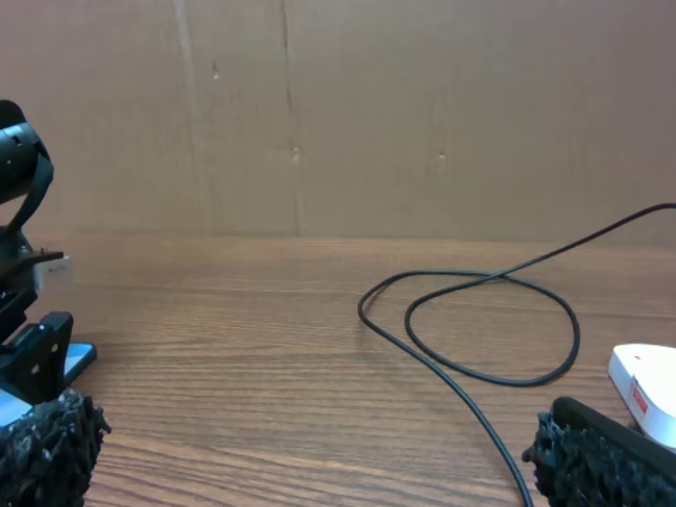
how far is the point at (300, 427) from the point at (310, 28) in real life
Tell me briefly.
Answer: As the crow flies, the point at (310, 28) to the point at (300, 427) is 45.0 cm.
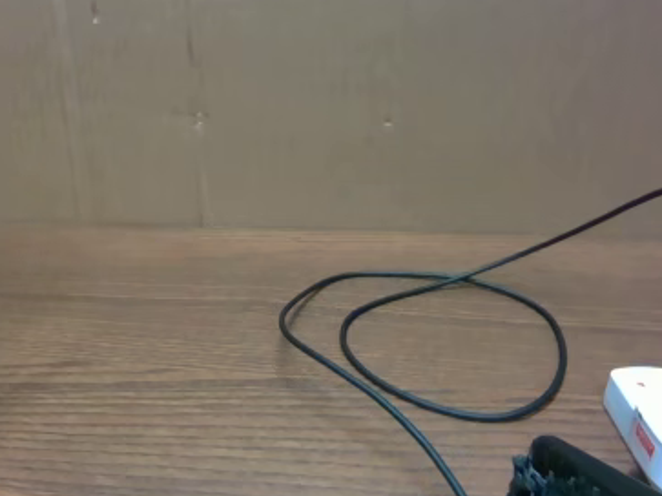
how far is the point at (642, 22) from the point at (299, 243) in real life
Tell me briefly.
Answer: As the crow flies, the point at (299, 243) to the point at (642, 22) is 35.4 cm.
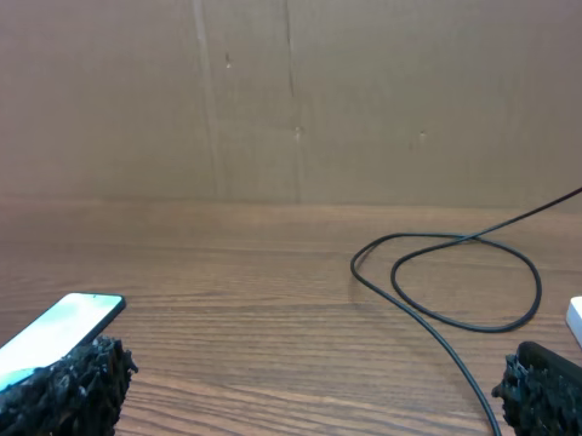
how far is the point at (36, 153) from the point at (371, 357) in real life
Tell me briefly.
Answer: As the crow flies, the point at (371, 357) to the point at (36, 153) is 72.7 cm.
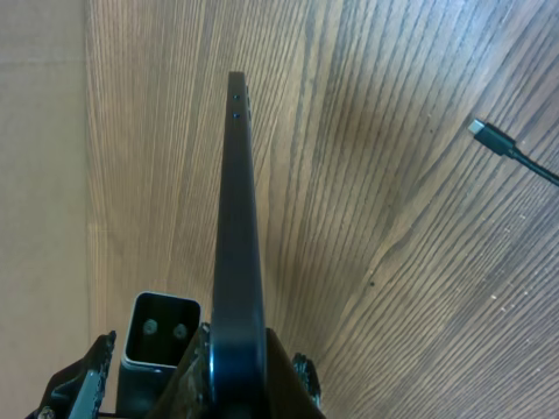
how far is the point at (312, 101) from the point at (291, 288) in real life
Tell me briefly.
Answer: As the crow flies, the point at (291, 288) to the point at (312, 101) is 18.1 cm.
